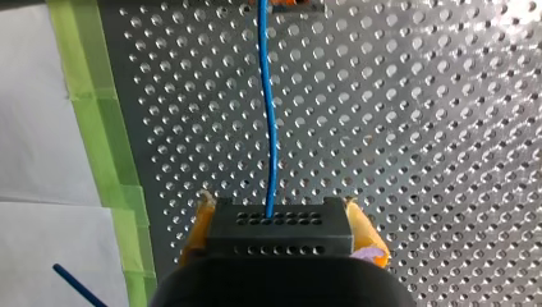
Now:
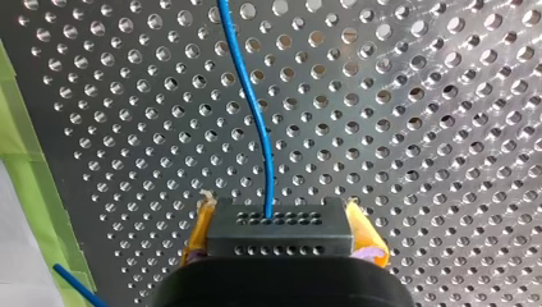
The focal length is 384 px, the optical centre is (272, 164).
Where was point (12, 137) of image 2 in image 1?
[135, 261]
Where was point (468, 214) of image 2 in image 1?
out of view
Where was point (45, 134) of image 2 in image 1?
[160, 261]
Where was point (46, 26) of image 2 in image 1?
[177, 199]
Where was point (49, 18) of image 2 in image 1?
[179, 195]
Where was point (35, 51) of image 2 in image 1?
[165, 212]
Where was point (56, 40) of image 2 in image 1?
[182, 207]
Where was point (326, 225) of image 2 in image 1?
on the gripper
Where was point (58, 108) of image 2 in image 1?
[172, 245]
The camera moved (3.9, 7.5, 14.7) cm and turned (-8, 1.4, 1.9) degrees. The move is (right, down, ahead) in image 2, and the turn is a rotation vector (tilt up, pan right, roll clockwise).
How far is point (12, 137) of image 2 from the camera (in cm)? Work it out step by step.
Same point in image 1: (135, 261)
Lens distortion: small
With the camera's turn undone = (135, 261) rotated by (8, -1.4, -1.9) degrees = (130, 211)
Parallax in x = 130 - 12 = 118 px
Pixels from centre = 130 - 272 = -142 px
Depth = (focal length × move right - pixels from centre × move ahead) / parallax = (384 × 3.9 - (-142) × 14.7) / 118 = (1497.6 - (-2087.4)) / 118 = 3585 / 118 = 30.4 cm
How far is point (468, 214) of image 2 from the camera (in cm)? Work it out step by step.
Same point in image 1: out of view, so can't triangulate
Depth by eye ≈ 28.4 cm
